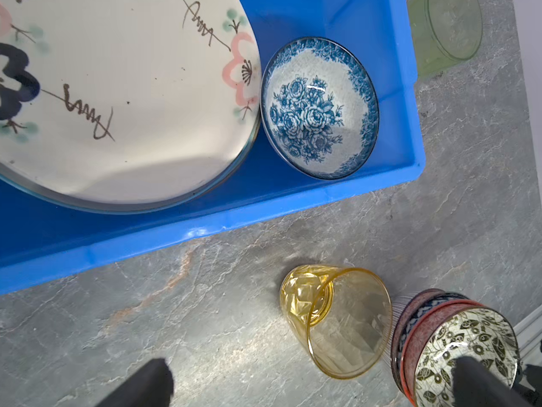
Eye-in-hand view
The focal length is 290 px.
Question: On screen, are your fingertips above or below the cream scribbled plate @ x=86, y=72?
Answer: below

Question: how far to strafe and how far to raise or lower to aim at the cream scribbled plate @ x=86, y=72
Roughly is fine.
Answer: left 151 millimeters and up 79 millimeters

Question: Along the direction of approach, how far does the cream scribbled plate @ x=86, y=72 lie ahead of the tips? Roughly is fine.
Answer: around 162 millimeters

